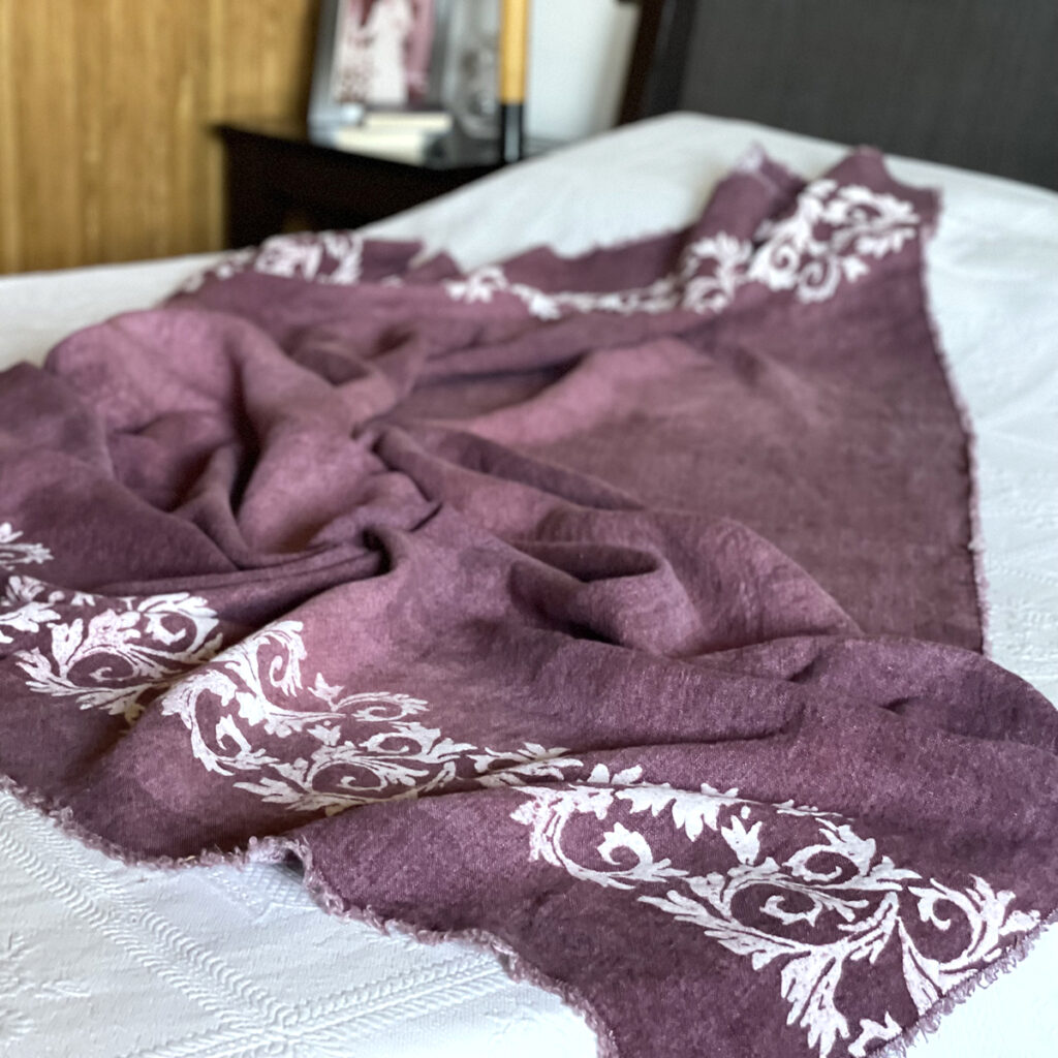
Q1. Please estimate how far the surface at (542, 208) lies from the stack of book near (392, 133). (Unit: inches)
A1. In the real scene, the surface at (542, 208) and the stack of book near (392, 133) are separated by 26.8in, point to point.

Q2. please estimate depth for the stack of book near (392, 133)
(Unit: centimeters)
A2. The distance between the lens and the stack of book near (392, 133) is 378.1cm.

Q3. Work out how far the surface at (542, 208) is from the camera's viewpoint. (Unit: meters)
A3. From the viewpoint of this photo, the surface at (542, 208) is 3.191m away.

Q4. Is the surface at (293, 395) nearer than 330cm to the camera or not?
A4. yes

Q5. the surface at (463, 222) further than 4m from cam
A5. no

